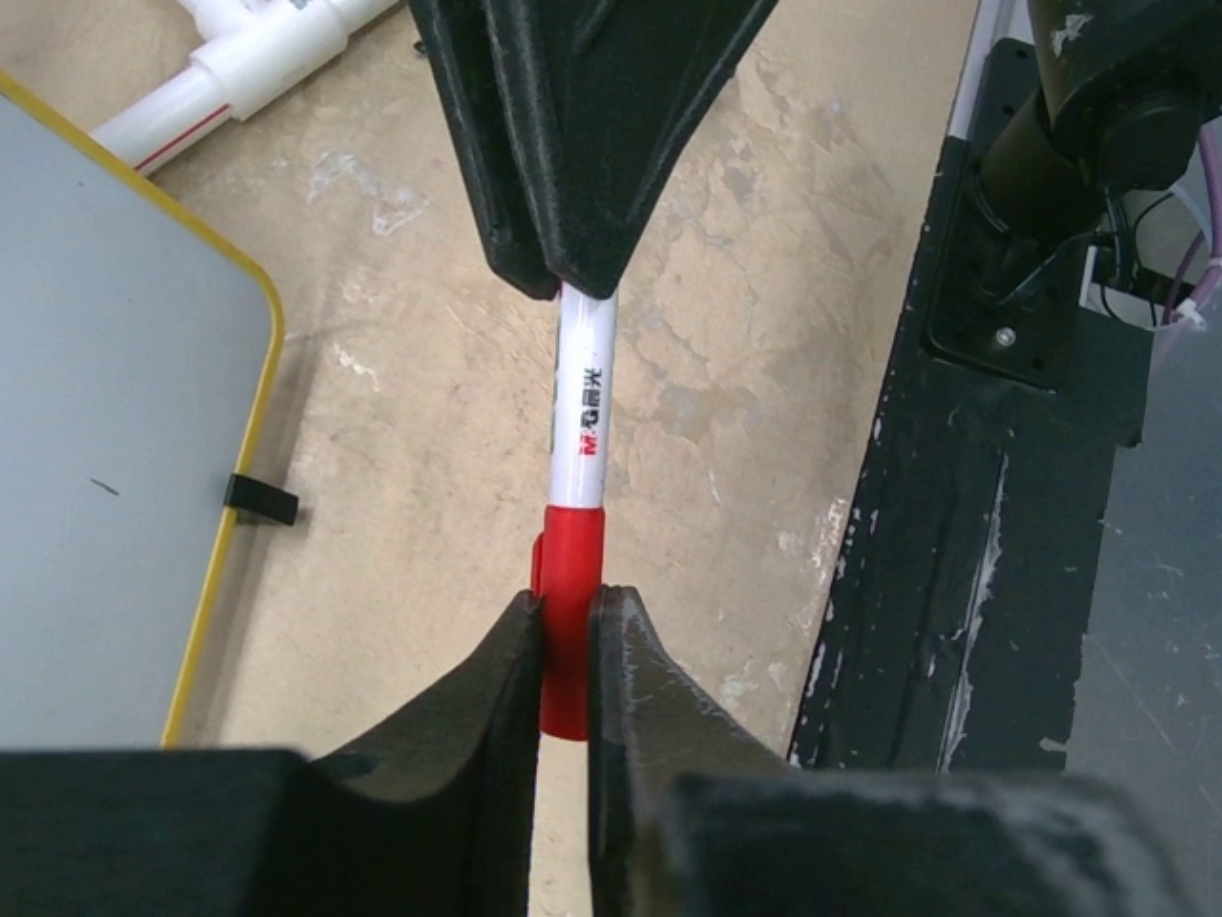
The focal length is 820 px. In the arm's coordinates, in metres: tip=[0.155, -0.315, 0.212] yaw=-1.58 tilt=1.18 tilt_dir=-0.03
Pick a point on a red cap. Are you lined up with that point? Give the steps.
Red cap: pixel (568, 574)
Going straight down, the gripper lands at: (581, 600)
Error right in the image ≈ -0.003 m
Error up in the image ≈ 0.004 m
Image right, in the arm's axes = (cos(yaw), sin(yaw)) = (cos(-1.58), sin(-1.58)) = (-0.009, -1.000)
Image up, in the arm's axes = (-sin(yaw), cos(yaw)) = (1.000, -0.009)
Move = error right · image right + error up · image up = -0.003 · (-0.009, -1.000) + 0.004 · (1.000, -0.009) = (0.004, 0.003) m
Goal = tip + move = (0.155, -0.315) + (0.004, 0.003) = (0.159, -0.312) m
Distance to move = √(0.004² + 0.003²) = 0.005 m
Lined up (within 0.02 m)? 0.005 < 0.02, so yes
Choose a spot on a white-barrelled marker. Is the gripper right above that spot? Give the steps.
White-barrelled marker: pixel (583, 394)
Going straight down, the gripper lands at: (581, 600)
Error right in the image ≈ -0.001 m
Error up in the image ≈ 0.035 m
Image right, in the arm's axes = (cos(yaw), sin(yaw)) = (cos(-1.58), sin(-1.58)) = (-0.009, -1.000)
Image up, in the arm's axes = (-sin(yaw), cos(yaw)) = (1.000, -0.009)
Move = error right · image right + error up · image up = -0.001 · (-0.009, -1.000) + 0.035 · (1.000, -0.009) = (0.035, 0.001) m
Goal = tip + move = (0.155, -0.315) + (0.035, 0.001) = (0.190, -0.314) m
Distance to move = √(0.035² + 0.001²) = 0.035 m
Lined up (within 0.02 m)? 0.035 ≥ 0.02, so no
